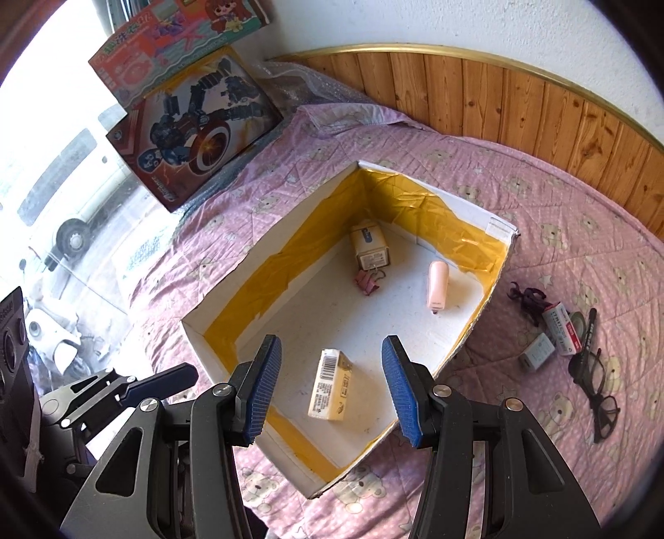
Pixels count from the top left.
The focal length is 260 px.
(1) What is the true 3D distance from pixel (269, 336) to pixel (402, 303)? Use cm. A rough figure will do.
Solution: The distance is about 24 centimetres.
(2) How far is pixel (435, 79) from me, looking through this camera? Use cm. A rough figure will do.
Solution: 42 centimetres from the camera.
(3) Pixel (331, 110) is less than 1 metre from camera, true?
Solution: Yes.
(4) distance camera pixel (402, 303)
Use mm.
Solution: Around 326 millimetres.
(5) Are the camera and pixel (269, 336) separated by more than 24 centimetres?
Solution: No.
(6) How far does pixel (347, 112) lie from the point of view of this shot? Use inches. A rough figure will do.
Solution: Estimated at 23 inches.
